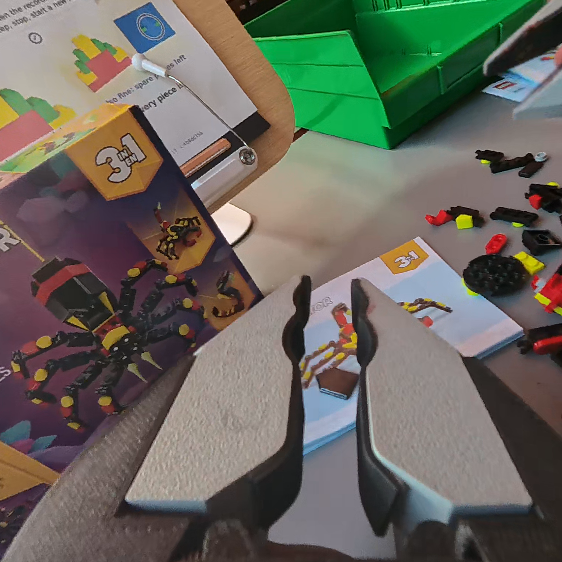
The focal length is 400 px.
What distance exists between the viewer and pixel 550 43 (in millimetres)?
163

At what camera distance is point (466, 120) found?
1.147 ft

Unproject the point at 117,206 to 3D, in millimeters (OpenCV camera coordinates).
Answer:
(-74, -33, 202)

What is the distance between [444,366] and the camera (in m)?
0.085

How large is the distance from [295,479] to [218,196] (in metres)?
0.242

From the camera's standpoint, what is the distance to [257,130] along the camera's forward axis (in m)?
0.317

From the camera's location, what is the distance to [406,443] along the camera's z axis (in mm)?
68

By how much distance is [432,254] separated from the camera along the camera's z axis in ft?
0.800

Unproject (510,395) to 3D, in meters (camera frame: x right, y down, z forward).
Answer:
(0.049, 0.025, 0.076)

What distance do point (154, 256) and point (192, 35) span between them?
18.4 cm

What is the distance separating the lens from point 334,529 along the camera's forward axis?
0.504 ft

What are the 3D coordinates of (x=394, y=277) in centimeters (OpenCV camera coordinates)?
(7.3, 0.0, 24.3)

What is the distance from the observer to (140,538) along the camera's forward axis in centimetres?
5.9

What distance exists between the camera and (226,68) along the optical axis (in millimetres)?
315
